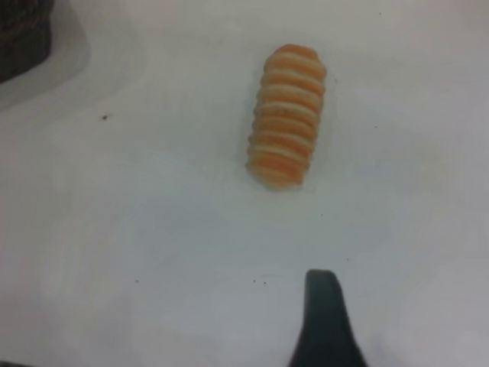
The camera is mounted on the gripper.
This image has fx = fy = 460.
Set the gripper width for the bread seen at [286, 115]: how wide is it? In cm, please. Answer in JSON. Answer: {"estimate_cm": 6.2}
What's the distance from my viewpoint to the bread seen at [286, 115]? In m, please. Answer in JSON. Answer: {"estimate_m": 0.430}
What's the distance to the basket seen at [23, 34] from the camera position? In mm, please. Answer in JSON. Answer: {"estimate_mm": 448}
